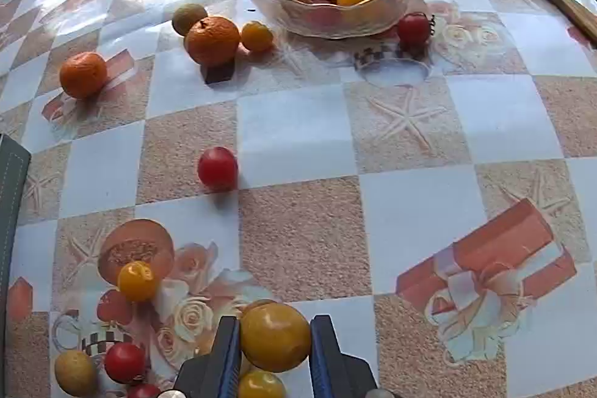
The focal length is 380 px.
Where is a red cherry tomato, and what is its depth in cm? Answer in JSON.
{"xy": [215, 166], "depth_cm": 19.3}
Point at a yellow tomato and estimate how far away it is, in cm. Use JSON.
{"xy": [137, 281], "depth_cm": 18.5}
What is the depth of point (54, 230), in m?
0.228
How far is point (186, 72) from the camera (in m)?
0.242
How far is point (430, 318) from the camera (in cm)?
16.6
